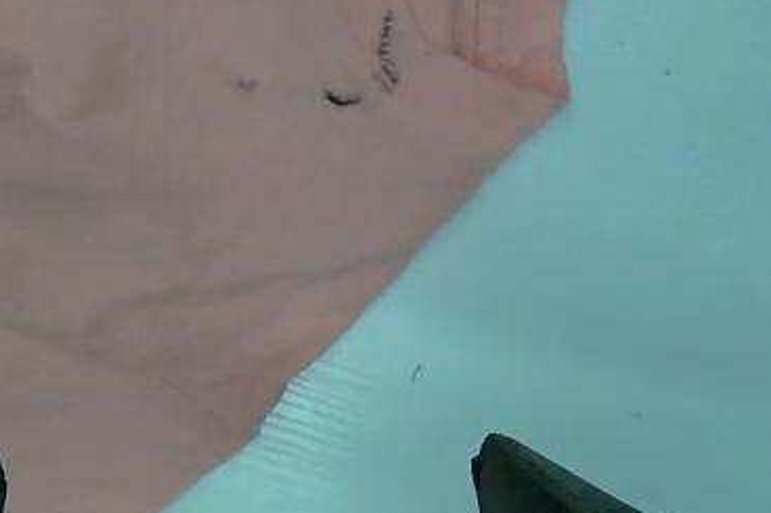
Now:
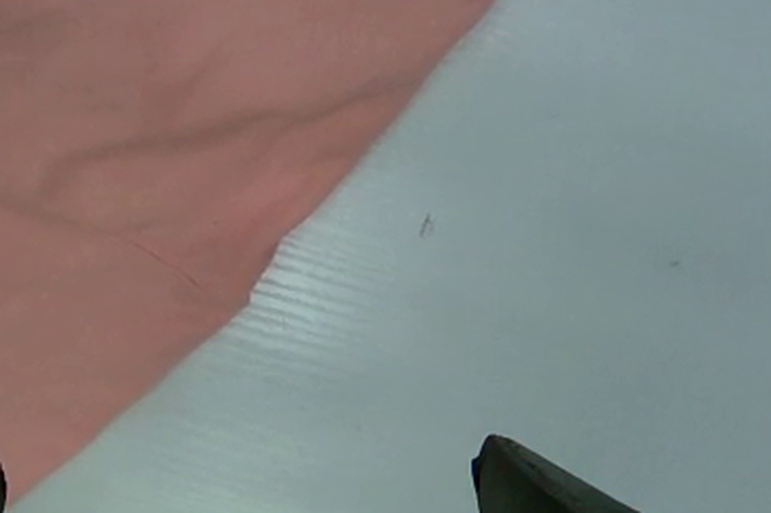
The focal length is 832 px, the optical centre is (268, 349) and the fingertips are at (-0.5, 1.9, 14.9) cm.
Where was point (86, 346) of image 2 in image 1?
[113, 465]
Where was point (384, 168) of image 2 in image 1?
[381, 323]
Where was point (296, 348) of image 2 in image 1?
[299, 475]
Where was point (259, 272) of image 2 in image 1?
[270, 407]
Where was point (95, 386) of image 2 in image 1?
[118, 500]
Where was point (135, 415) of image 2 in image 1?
out of view
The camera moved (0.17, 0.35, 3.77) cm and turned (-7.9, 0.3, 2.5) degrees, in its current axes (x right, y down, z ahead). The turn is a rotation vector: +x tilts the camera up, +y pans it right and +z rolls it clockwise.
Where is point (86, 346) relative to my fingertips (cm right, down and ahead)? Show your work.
In image 1: (113, 465)
Lens distortion: small
Corrected for the turn = (113, 465) rotated by (7.9, -0.3, -2.5) degrees = (113, 356)
Parallax in x = 113 − 86 = 27 px
Pixels from centre = 113 − 268 = -155 px
Depth = (focal length × move right − pixels from centre × move ahead) ÷ parallax = (832 × 0.17 − (-155) × 3.77) ÷ 27 = (141.44 − (-584.35)) ÷ 27 = 725.79 ÷ 27 = 26.9 cm
Right of the camera = (x − centre x) × depth ÷ focal length = (86 − 268) × 26.9 ÷ 832 = -5.9 cm
Down from the camera = (y − centre y) × depth ÷ focal length = (346 − 349) × 26.9 ÷ 832 = -0.1 cm
From the fingertips = (right, down, depth) − fingertips = (-5.9, -0.1, 26.9) − (-0.5, 1.9, 14.9) = (-5.4, -2.0, 12.0) cm
Would closing now pinch that exact spot? no
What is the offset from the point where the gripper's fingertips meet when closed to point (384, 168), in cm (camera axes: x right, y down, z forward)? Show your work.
In image 1: (381, 323)
Lens distortion: small
Corrected for the turn = (381, 323) rotated by (7.9, -0.3, -2.5) degrees = (374, 202)
Parallax in y = 202 − 168 = 34 px
Pixels from centre = 202 − 349 = -147 px
Depth = (focal length × move down − pixels from centre × move ahead) ÷ parallax = (832 × 0.35 − (-147) × 3.77) ÷ 34 = (291.2 − (-554.19)) ÷ 34 = 845.39 ÷ 34 = 24.9 cm
Right of the camera = (x − centre x) × depth ÷ focal length = (384 − 268) × 24.9 ÷ 832 = 3.5 cm
Down from the camera = (y − centre y) × depth ÷ focal length = (168 − 349) × 24.9 ÷ 832 = -5.4 cm
From the fingertips = (right, down, depth) − fingertips = (3.5, -5.4, 24.9) − (-0.5, 1.9, 14.9) = (4.0, -7.3, 10.0) cm
Would closing now pinch that exact spot? no
